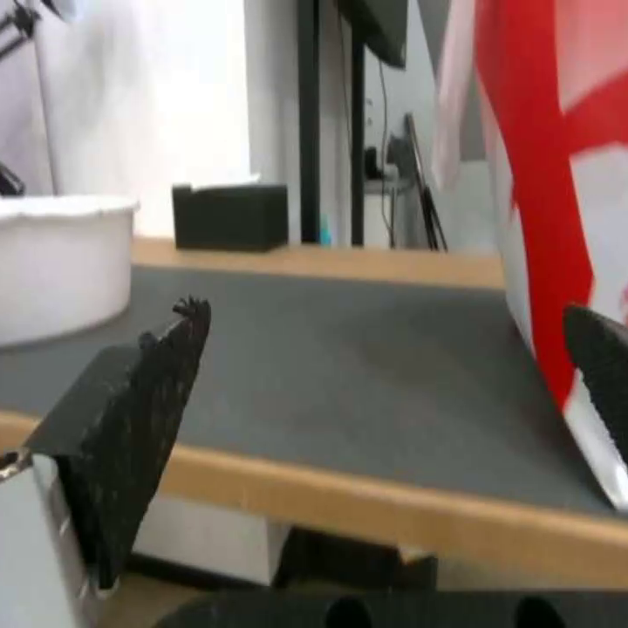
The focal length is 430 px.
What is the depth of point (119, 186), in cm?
101.5
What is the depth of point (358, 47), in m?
1.449
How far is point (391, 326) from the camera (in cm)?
46.6
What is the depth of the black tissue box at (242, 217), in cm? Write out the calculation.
Real size ≈ 22.3 cm
Edges: (175, 219), (287, 217)
Size in pixels = √((287 − 175)² + (219 − 217)²) = 112 px
Depth = focal length × real size / size in pixels = 430 × 22.3 / 112 = 85.6 cm
